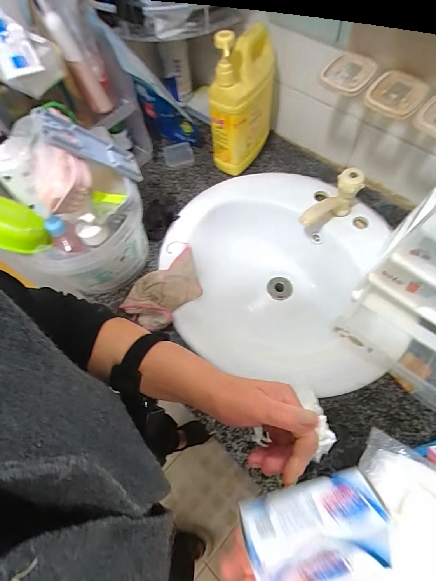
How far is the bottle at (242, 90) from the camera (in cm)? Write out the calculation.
Edges: (249, 25), (235, 175)
Real span ≈ 29.7 cm
Apparent span = √((249 - 235)² + (175 - 25)²) = 151 px
Focal length ≈ 300 px
Distance = focal length · real span / apparent span = 300 · 29.7 / 151 = 59.0 cm
